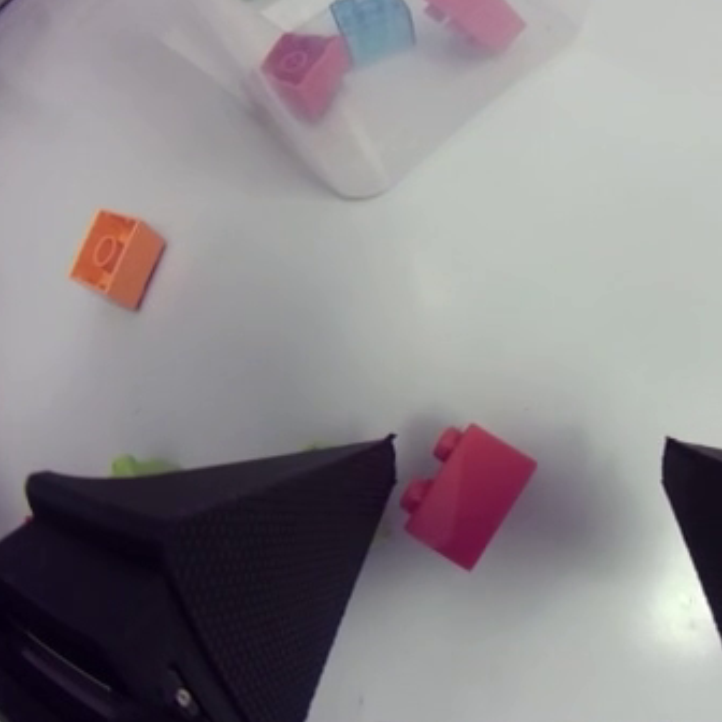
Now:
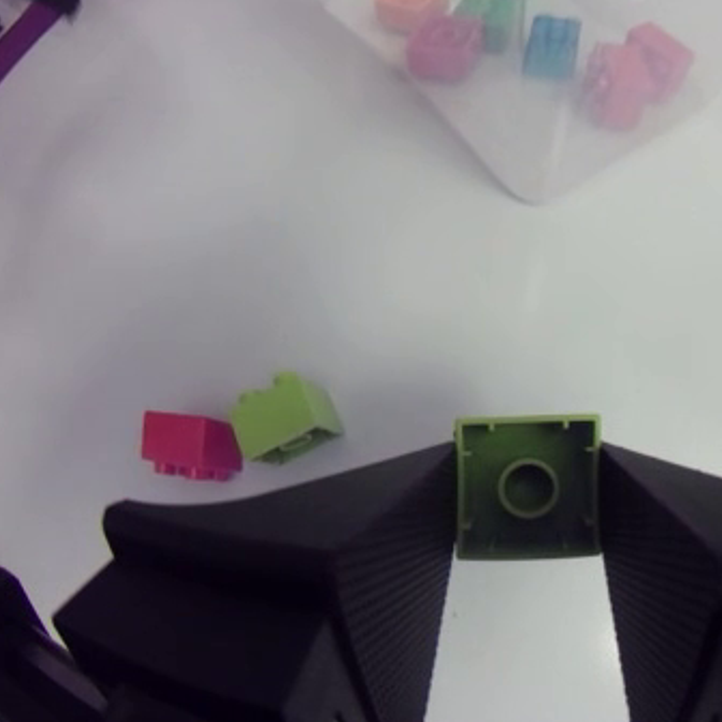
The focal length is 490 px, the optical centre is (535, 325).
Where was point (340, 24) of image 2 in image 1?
[177, 58]
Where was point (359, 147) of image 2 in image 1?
[192, 183]
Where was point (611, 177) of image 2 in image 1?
[463, 142]
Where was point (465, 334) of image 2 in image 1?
[310, 371]
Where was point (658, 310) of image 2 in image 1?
[541, 291]
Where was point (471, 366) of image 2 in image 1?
[322, 409]
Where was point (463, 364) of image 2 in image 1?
[313, 408]
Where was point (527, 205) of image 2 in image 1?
[365, 200]
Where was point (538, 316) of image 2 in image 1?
[390, 332]
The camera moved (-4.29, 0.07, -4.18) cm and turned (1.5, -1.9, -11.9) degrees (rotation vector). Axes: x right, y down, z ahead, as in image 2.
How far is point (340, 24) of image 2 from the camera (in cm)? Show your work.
In image 1: (177, 58)
Lens distortion: too large to triangulate
Depth ≈ 24.9 cm
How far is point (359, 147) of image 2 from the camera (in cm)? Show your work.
In image 1: (192, 183)
Lens distortion: too large to triangulate
Depth ≈ 21.8 cm
